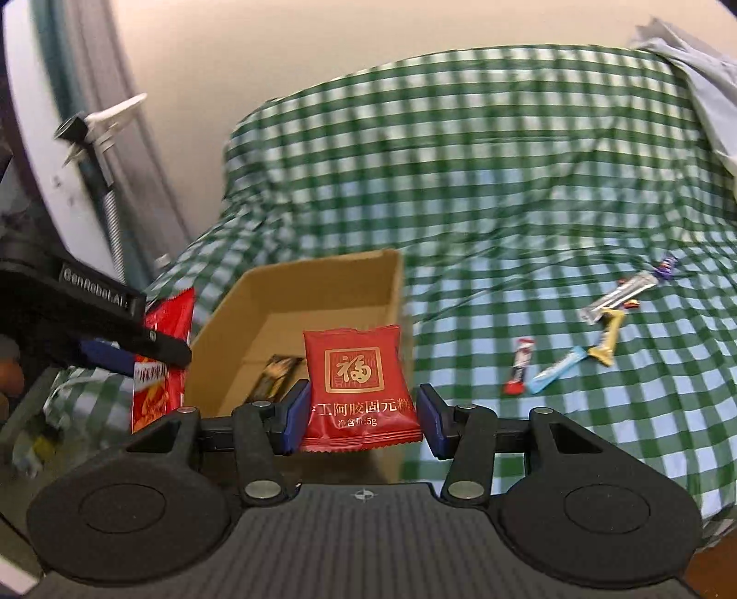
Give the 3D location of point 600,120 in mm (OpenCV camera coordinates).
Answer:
(508, -405, 530)

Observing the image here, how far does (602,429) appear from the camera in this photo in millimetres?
312

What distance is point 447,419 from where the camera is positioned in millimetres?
95

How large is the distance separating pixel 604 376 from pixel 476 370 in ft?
0.603

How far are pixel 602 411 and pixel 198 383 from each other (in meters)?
0.531

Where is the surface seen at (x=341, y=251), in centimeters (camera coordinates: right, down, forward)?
(-5.4, -13.1, 79.2)

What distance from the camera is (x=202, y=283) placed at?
0.591m

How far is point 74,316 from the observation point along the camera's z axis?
0.122m

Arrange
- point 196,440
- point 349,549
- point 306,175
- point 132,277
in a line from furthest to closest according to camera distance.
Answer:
point 132,277 → point 306,175 → point 196,440 → point 349,549

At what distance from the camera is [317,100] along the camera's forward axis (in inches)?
26.83

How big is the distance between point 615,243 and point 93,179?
4.528ft

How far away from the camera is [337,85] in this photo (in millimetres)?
663

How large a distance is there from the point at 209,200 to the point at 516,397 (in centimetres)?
109.6

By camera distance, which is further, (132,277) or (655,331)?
(132,277)

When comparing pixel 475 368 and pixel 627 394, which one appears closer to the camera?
pixel 627 394

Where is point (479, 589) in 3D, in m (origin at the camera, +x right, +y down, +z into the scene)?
(0.016, 0.038, 0.033)

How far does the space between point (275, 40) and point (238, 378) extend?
86.8 centimetres

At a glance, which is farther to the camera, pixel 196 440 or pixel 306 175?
pixel 306 175

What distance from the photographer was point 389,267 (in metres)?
0.538

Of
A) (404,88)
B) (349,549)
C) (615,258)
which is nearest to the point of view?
(349,549)

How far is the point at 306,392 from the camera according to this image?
12.1 centimetres

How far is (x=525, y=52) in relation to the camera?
531 mm

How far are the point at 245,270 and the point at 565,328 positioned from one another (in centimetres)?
60.4
